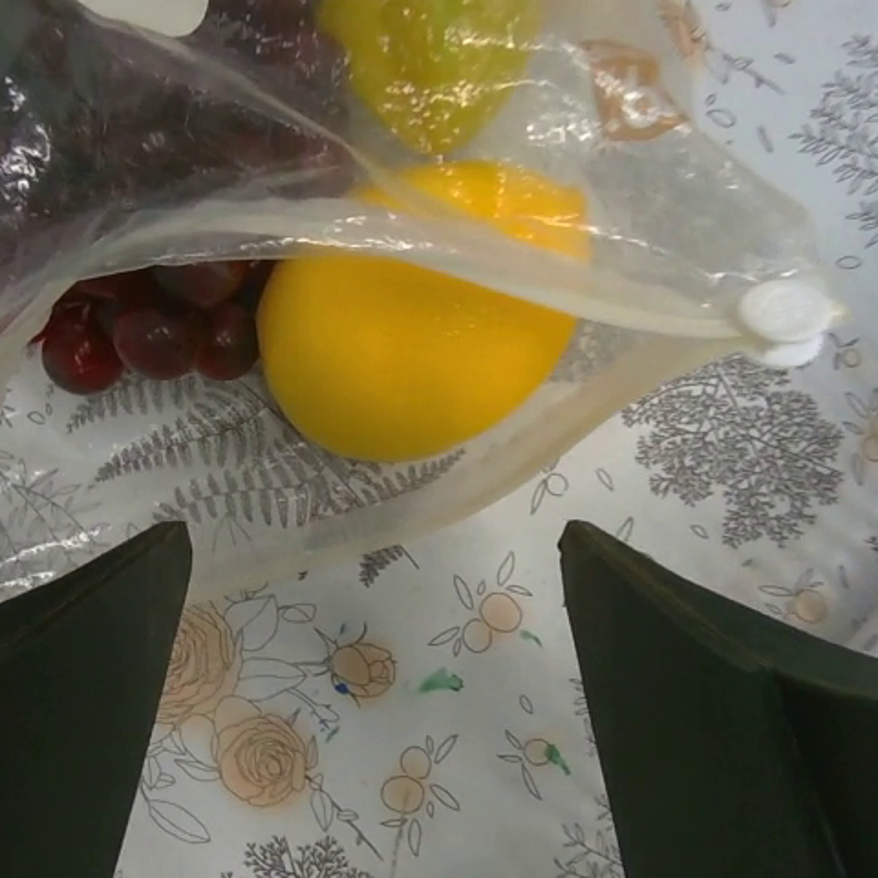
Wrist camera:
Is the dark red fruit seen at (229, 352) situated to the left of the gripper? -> yes
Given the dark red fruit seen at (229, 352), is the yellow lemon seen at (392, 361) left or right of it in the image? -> right
